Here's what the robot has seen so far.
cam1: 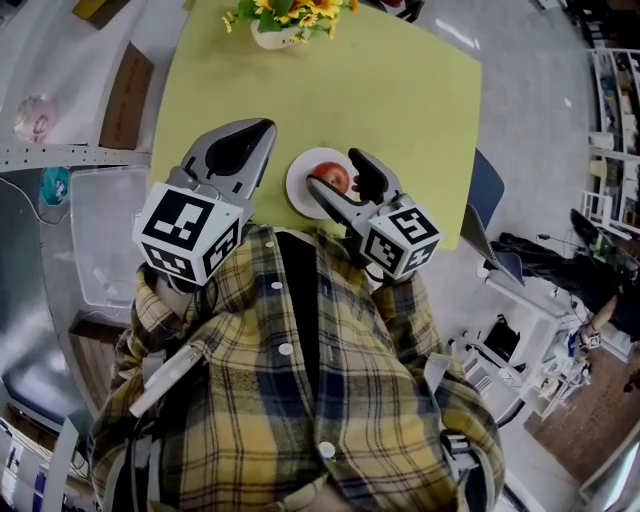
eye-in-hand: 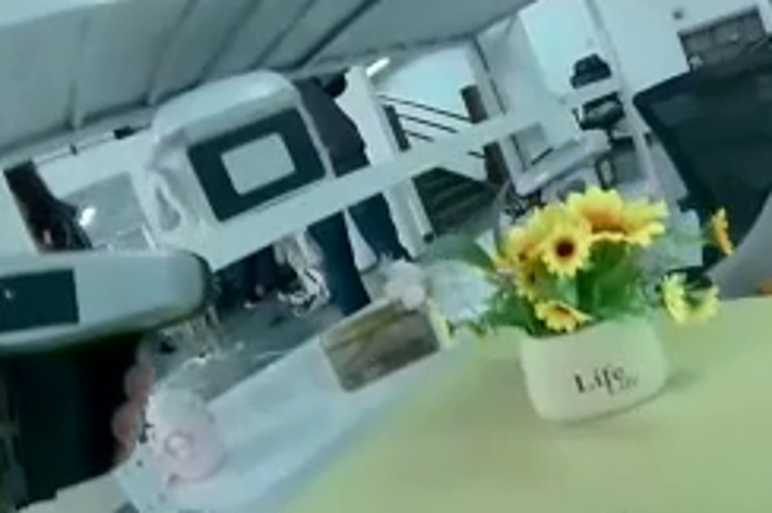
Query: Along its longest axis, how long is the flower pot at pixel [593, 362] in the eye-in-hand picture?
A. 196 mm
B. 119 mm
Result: B
